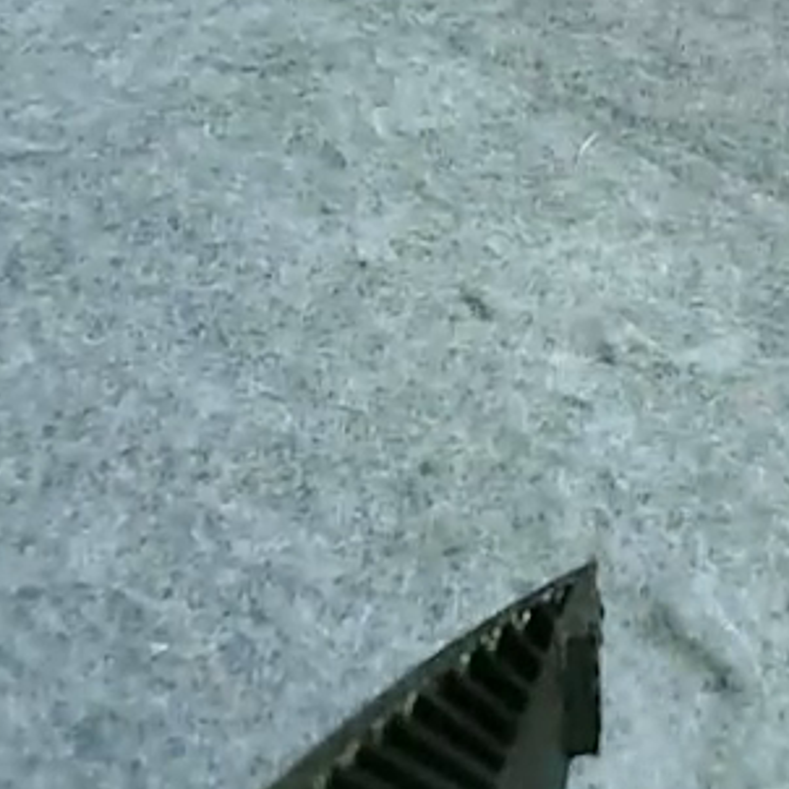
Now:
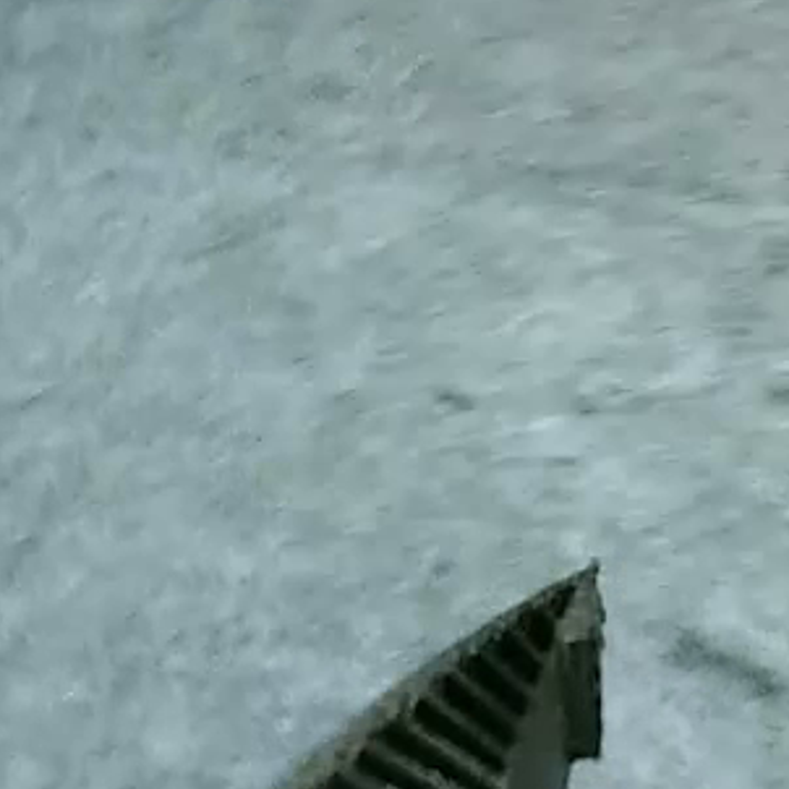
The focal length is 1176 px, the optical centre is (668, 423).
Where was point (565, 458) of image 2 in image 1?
[575, 399]
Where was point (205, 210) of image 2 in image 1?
[251, 26]
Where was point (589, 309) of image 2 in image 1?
[632, 262]
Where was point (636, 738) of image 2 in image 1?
hidden
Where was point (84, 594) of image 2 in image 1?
[25, 383]
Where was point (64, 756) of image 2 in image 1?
out of view
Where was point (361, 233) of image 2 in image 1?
[415, 108]
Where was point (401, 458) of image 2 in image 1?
[406, 348]
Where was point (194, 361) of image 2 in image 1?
[205, 179]
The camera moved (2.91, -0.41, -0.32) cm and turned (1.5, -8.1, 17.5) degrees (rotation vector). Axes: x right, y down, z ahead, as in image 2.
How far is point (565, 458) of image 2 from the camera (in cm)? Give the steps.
Match in image 1: (575, 399)
Lens distortion: small
With the camera's turn undone = (575, 399) rotated by (-1.5, 8.1, -17.5) degrees = (741, 433)
Parallax in x = 741 − 565 = 176 px
Pixels from centre = 741 − 668 = 73 px
Depth = (focal length × move right − pixels from centre × move ahead) ÷ parallax = (1176 × 2.91 − 73 × (-0.32)) ÷ 176 = (3422.16 − (-23.36)) ÷ 176 = 3445.52 ÷ 176 = 19.6 cm
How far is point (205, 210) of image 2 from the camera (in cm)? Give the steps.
Match in image 1: (251, 26)
Lens distortion: small
With the camera's turn undone = (251, 26) rotated by (-1.5, 8.1, -17.5) degrees = (341, 188)
Parallax in x = 341 − 205 = 136 px
Pixels from centre = 341 − 668 = -327 px
Depth = (focal length × move right − pixels from centre × move ahead) ÷ parallax = (1176 × 2.91 − (-327) × (-0.32)) ÷ 136 = (3422.16 − 104.64) ÷ 136 = 3317.52 ÷ 136 = 24.4 cm
